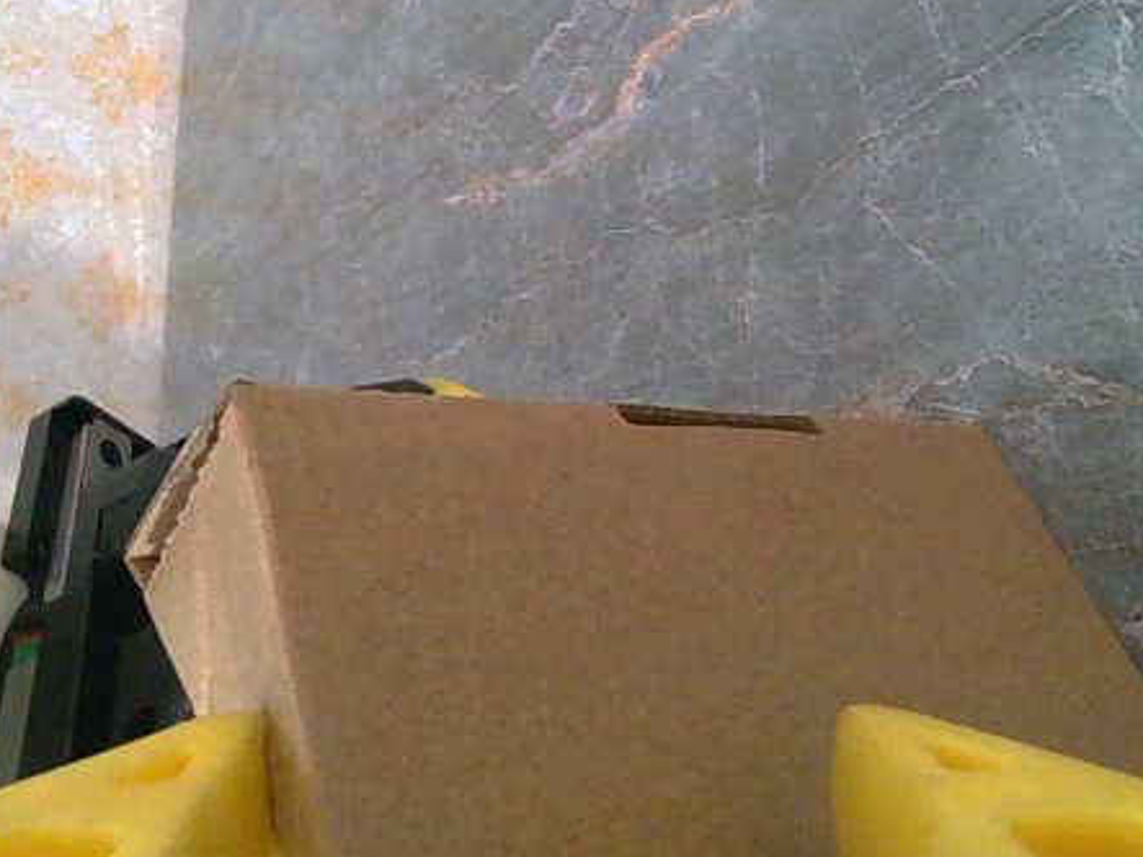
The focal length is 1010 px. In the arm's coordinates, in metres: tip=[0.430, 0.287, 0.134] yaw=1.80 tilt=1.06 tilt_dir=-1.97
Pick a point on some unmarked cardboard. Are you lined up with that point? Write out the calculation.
Unmarked cardboard: pixel (556, 649)
Where the gripper would land, going straight down: (561, 755)
Error right in the picture ~ -0.005 m
Error up in the picture ~ 0.008 m
Picture right, in the arm's axes = (cos(yaw), sin(yaw)) = (cos(1.80), sin(1.80)) = (-0.227, 0.974)
Picture up, in the arm's axes = (-sin(yaw), cos(yaw)) = (-0.974, -0.227)
Move = error right * picture right + error up * picture up = -0.005 * (-0.227, 0.974) + 0.008 * (-0.974, -0.227) = (-0.007, -0.007) m
Goal = tip + move = (0.430, 0.287) + (-0.007, -0.007) = (0.423, 0.280) m
Distance to move = sqrt((-0.007)**2 + (-0.007)**2) = 0.010 m
Lined up (within 0.02 m)? 0.010 < 0.02, so yes
